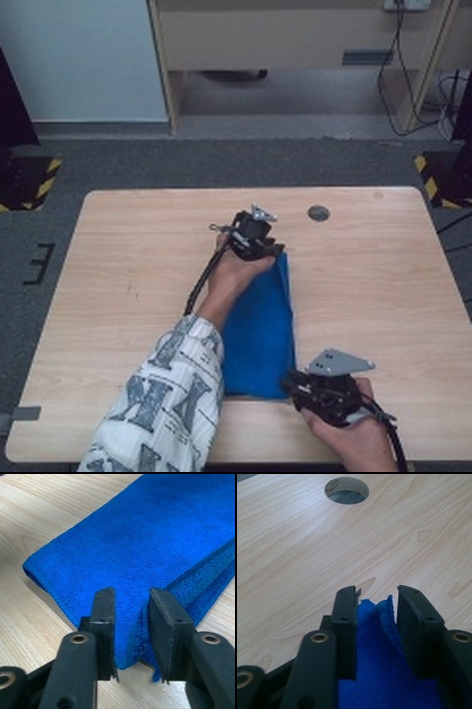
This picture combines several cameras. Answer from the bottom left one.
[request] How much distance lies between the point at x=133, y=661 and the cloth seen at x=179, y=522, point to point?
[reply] The distance is about 13.4 centimeters.
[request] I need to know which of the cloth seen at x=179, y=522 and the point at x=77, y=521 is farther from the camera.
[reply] The point at x=77, y=521 is further away.
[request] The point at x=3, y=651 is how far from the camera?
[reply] Around 15.1 centimeters.
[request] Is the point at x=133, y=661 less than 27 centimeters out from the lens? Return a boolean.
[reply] true
